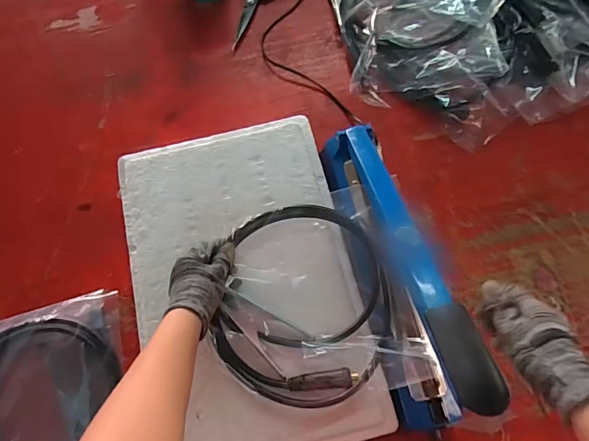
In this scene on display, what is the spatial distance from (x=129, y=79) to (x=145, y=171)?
0.204 meters

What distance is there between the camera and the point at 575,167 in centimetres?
65.7

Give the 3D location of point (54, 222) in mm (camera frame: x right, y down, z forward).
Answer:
(-352, 1, 605)

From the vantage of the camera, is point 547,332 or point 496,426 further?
point 496,426

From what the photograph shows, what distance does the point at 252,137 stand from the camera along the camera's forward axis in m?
0.600

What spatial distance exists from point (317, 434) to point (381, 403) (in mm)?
84

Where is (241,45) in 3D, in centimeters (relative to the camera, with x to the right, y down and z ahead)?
(-9.1, -29.9, 69.9)

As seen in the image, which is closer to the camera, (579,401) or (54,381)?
(579,401)

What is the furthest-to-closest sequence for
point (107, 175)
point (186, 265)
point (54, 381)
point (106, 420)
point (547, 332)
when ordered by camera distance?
point (107, 175) > point (54, 381) > point (186, 265) > point (547, 332) > point (106, 420)

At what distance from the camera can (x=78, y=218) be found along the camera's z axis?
616mm

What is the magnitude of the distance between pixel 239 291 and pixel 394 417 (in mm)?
234

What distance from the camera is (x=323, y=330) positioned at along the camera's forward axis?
536mm

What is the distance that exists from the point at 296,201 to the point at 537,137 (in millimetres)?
402

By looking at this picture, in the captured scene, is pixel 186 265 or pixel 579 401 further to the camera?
pixel 186 265

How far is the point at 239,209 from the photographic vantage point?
1.868ft

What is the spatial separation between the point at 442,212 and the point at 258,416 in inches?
15.08

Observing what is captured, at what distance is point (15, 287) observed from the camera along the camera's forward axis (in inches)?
23.44

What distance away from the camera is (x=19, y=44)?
2.271 feet

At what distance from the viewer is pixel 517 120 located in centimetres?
66.7

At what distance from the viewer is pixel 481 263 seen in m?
0.625

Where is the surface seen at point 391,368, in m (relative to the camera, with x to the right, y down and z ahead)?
(0.115, 0.175, 0.523)

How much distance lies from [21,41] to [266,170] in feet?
1.667

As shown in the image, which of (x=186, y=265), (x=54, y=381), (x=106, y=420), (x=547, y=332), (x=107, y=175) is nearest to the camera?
(x=106, y=420)
